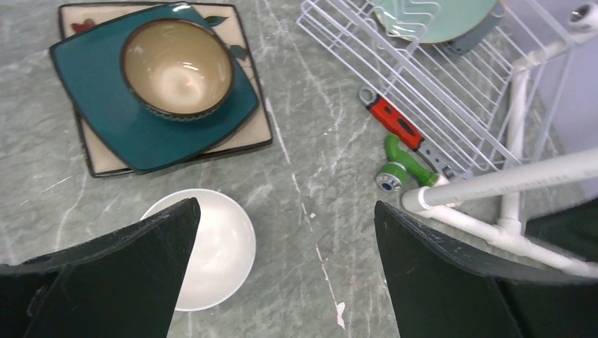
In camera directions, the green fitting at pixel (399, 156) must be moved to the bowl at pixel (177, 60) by 11.5 inches to the left, 4.1 inches up and 4.5 inches back.
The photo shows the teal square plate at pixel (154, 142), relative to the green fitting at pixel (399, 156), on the left.
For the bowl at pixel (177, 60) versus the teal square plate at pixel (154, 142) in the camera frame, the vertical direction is up.
